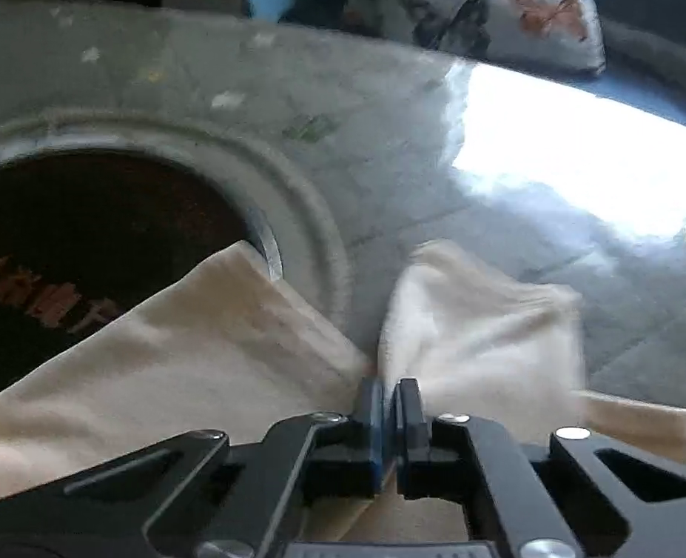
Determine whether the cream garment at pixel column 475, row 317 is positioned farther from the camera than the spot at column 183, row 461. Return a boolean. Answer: true
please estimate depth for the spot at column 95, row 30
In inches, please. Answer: 17.1 inches
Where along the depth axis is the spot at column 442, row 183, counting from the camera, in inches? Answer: 11.6 inches
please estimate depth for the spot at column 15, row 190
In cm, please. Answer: 27.0 centimeters
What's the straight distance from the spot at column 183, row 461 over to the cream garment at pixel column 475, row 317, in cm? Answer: 12.8 centimeters
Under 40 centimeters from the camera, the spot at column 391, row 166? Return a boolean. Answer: true
